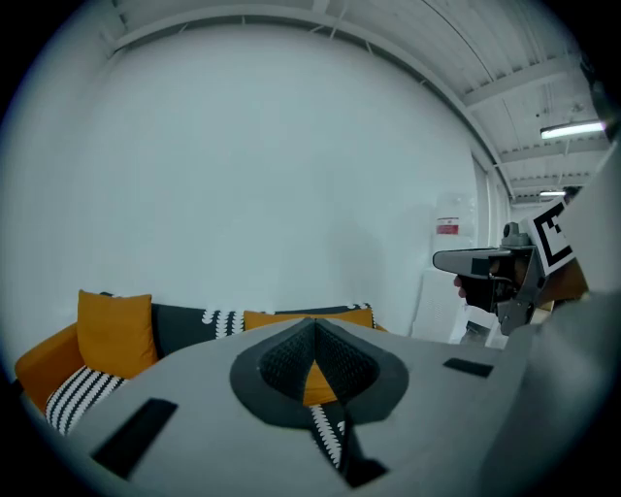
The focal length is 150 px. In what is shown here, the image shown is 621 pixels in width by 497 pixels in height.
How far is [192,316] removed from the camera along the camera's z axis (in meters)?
0.489

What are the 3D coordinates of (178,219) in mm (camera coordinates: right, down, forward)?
(-567, -114, 492)

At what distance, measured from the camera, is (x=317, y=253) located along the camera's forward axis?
26.09 inches

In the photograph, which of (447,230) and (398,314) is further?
(398,314)

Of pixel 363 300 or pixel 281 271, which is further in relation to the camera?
pixel 363 300

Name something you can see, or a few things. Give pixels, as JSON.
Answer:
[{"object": "blanket", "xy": [78, 396]}]

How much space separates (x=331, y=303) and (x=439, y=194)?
1.139 meters

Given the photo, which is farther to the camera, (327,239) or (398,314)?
(398,314)

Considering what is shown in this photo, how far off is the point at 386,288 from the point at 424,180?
806 mm

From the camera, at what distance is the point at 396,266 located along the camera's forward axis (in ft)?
2.607

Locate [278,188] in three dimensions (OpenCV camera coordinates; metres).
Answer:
(-0.140, -0.250, 0.600)

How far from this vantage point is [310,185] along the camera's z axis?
634 mm

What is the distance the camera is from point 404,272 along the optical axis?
81.5cm

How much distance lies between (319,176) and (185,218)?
62.2 centimetres

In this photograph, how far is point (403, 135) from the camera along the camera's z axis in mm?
769

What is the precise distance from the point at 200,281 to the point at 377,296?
901 millimetres

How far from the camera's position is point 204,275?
0.539 meters

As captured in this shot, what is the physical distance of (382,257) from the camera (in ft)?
2.504
